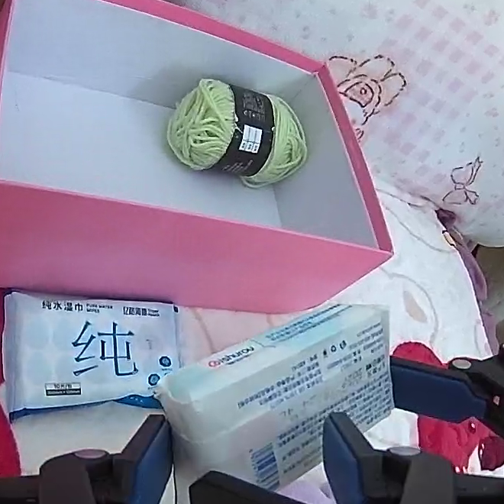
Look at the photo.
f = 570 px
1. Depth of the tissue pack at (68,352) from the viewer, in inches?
Depth: 14in.
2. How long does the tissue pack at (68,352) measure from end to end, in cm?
12cm.
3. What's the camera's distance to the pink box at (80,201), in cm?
The depth is 28cm.
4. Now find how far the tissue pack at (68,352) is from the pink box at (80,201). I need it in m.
Close to 0.11m.
